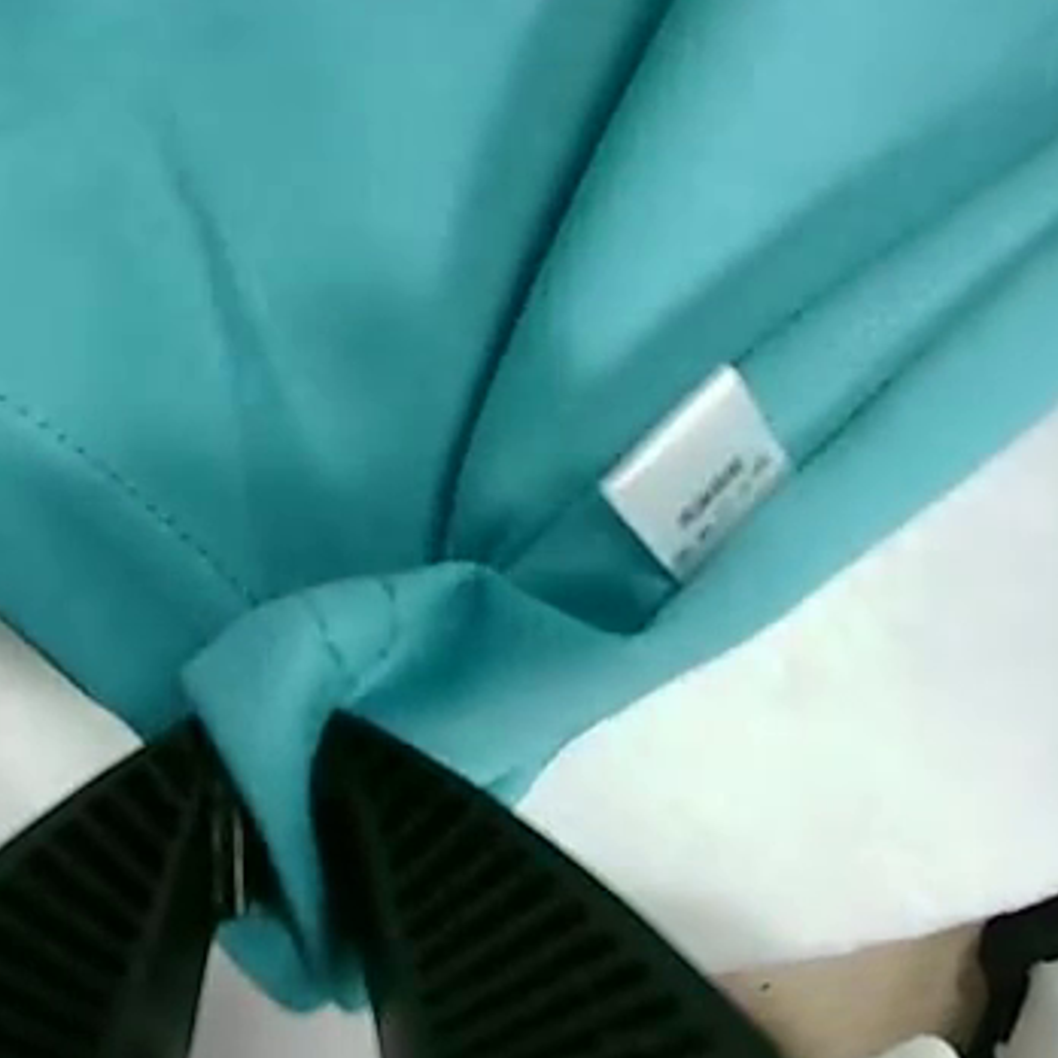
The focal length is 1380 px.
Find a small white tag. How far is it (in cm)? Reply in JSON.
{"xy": [706, 466], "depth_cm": 14.6}
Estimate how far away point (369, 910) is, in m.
0.109
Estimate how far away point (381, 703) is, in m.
0.145
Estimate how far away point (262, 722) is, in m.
0.126
